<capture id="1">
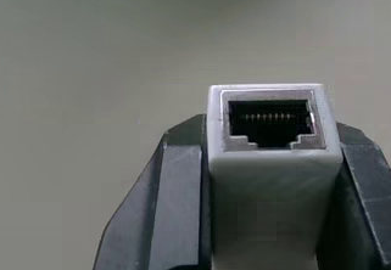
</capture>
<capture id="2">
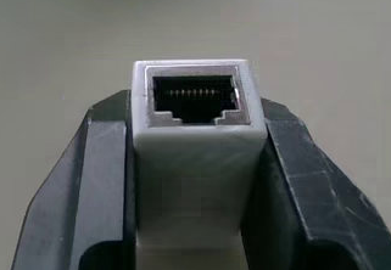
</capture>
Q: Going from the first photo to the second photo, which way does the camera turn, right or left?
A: right
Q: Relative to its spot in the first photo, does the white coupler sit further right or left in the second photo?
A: left
